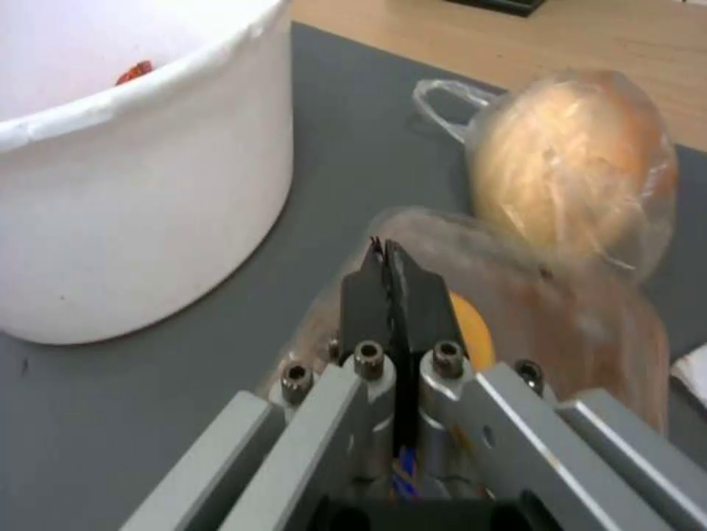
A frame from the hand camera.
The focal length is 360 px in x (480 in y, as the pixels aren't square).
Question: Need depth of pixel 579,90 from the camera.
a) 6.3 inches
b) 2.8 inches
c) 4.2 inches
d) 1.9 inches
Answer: a

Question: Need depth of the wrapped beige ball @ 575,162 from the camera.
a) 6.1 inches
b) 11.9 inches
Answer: a

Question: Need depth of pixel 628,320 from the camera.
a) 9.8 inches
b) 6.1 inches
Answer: b

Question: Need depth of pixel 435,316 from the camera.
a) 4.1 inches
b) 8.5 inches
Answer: a

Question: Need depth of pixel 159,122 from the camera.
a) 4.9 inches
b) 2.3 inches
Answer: a

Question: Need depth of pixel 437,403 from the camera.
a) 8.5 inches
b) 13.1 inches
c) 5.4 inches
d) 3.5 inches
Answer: d

